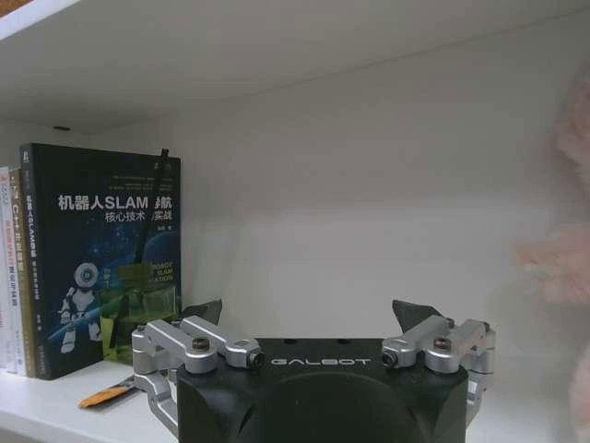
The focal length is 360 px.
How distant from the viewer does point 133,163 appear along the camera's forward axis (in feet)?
1.538

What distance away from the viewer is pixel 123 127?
576mm

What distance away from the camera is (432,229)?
38.4 centimetres

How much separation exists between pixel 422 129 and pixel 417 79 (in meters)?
0.053

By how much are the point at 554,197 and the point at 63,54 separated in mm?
478

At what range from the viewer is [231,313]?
0.506 metres

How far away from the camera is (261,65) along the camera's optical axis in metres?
0.386

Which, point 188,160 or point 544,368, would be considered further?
point 188,160

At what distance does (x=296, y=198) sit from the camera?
1.484ft

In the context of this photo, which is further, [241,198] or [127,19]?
[241,198]

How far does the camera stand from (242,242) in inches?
19.33

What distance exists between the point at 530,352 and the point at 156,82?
19.20 inches

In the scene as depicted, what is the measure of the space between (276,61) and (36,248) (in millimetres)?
327

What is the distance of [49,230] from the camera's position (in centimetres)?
39.4

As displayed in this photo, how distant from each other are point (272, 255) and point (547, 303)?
301 millimetres

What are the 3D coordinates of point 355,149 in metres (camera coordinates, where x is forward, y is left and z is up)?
(0.416, -0.074, 0.086)

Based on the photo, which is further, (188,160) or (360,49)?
(188,160)

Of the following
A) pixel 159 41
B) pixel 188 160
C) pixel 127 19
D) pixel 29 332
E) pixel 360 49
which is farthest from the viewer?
pixel 188 160

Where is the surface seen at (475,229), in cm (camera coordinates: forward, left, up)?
(36.5, -18.7, -0.5)

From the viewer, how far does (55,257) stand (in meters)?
0.398

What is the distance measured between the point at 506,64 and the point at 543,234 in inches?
6.62

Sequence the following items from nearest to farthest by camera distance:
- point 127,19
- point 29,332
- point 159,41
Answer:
point 127,19
point 159,41
point 29,332

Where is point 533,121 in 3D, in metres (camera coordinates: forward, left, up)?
(0.339, -0.229, 0.098)
